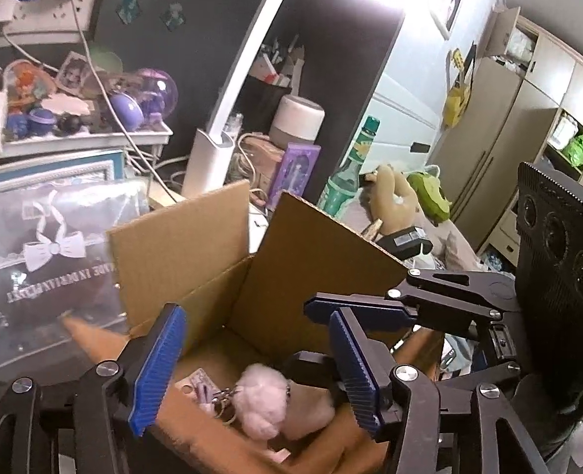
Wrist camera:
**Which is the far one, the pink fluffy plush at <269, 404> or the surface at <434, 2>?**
The surface at <434, 2>

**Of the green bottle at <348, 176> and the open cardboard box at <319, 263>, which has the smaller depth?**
The open cardboard box

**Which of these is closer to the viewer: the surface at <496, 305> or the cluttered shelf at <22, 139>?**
The surface at <496, 305>

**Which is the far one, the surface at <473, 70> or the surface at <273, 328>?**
The surface at <473, 70>

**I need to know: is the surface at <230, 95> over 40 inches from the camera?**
No

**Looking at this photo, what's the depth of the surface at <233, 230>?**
9.3 inches

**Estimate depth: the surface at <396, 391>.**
3.0 inches

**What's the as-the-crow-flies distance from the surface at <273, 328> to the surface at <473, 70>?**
100.8 inches

